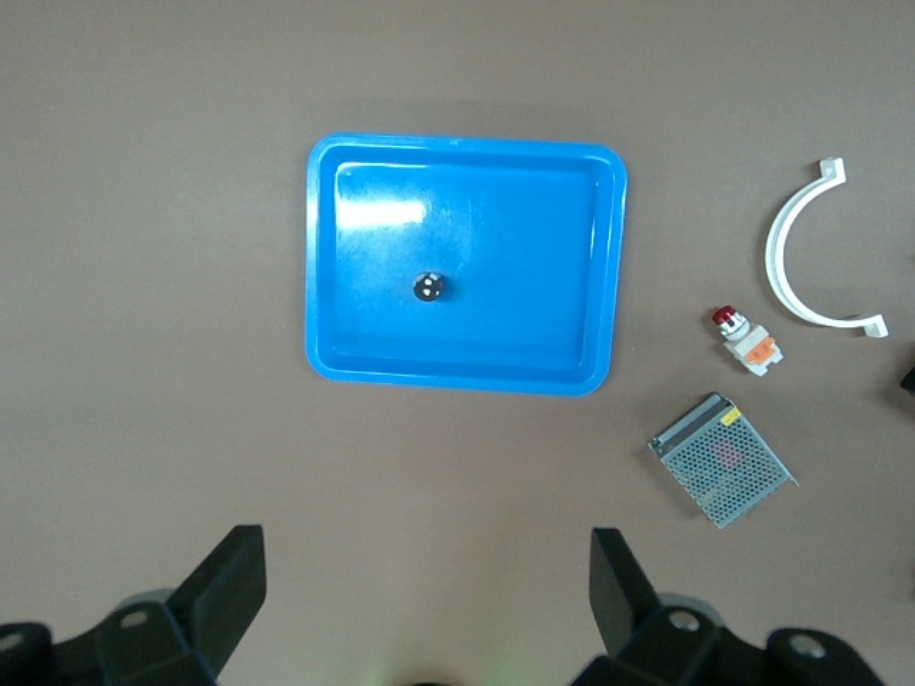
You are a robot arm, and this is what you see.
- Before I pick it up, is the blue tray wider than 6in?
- Yes
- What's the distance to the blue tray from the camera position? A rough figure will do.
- 24in, roughly.
